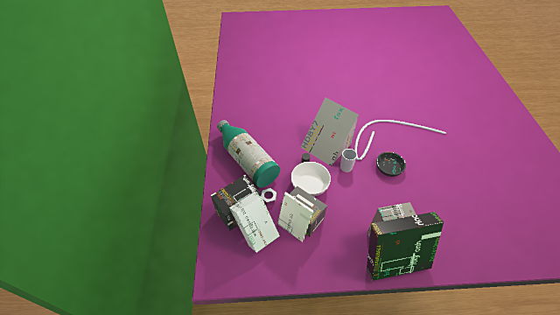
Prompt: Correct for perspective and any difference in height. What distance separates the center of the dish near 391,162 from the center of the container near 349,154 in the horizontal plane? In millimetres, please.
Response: 103 millimeters.

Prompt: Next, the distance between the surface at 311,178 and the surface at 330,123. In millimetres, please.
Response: 139 millimeters.

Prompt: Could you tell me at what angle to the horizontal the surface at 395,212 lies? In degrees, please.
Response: 0 deg.

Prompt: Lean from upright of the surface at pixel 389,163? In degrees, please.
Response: 89 deg.

